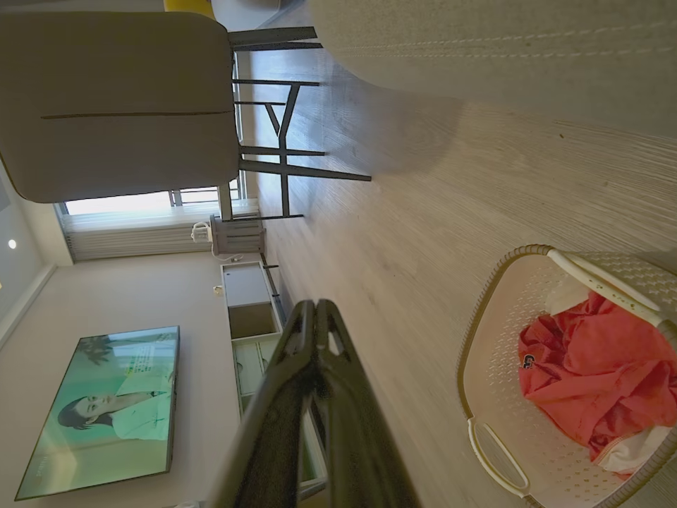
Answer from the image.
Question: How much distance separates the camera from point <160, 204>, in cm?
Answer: 370.5 cm.

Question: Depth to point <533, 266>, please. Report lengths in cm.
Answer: 42.5 cm.

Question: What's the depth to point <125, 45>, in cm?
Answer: 72.6 cm.

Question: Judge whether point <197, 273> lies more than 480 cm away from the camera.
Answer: No.

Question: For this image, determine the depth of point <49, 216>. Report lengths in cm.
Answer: 326.3 cm.

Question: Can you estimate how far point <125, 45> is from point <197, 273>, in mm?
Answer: 3097 mm.

